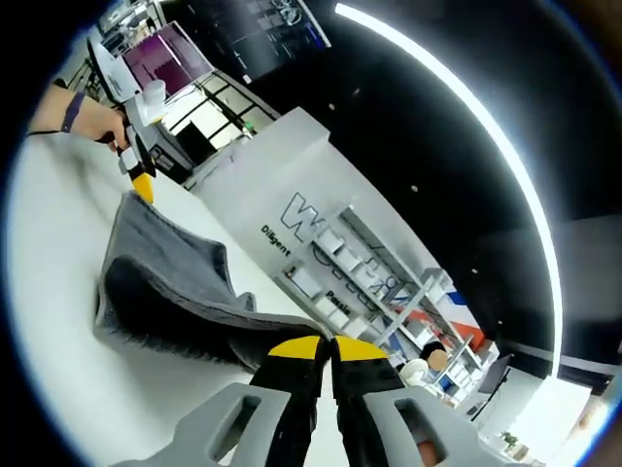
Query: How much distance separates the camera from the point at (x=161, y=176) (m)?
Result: Depth: 0.616 m.
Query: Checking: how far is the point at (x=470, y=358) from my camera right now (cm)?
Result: Close to 298.7 cm.
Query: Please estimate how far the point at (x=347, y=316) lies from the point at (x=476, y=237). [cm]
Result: They're about 234.1 cm apart.
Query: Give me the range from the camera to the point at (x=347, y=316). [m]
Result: 2.844 m, roughly.
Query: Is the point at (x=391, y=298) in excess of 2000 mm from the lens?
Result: yes
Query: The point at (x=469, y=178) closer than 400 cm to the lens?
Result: yes
